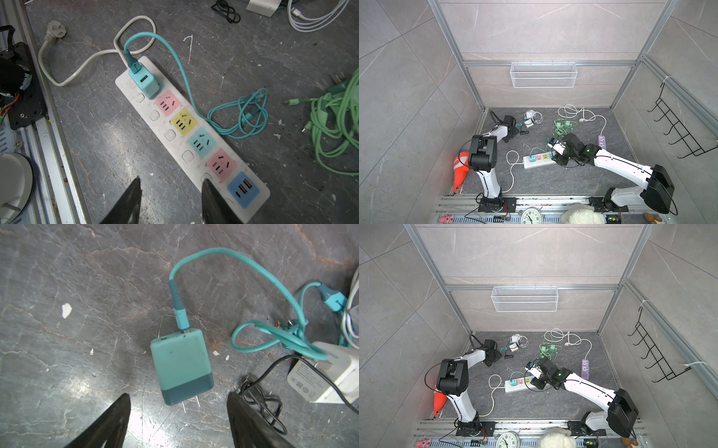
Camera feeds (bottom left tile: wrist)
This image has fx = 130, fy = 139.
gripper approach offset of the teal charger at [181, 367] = 0.9 centimetres
